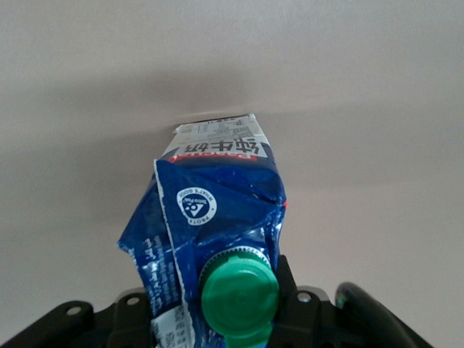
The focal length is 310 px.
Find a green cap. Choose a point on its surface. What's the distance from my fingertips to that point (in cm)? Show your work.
Where the fingertips would meet: at (227, 269), depth ≈ 16.4 cm
Green cap: at (239, 299), depth ≈ 11.3 cm
Ahead = object depth - fingertip depth = 11.3 - 16.4 = -5.1 cm
Right of the fingertips ≈ 0.8 cm
Down from the fingertips ≈ -0.8 cm
Straight-line distance = √(ahead² + right² + down²) = √((-5.1)² + 0.8² + (-0.8)²) = 5.2 cm
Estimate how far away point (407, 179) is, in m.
0.348
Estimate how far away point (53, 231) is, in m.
0.330
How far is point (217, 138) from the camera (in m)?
0.205
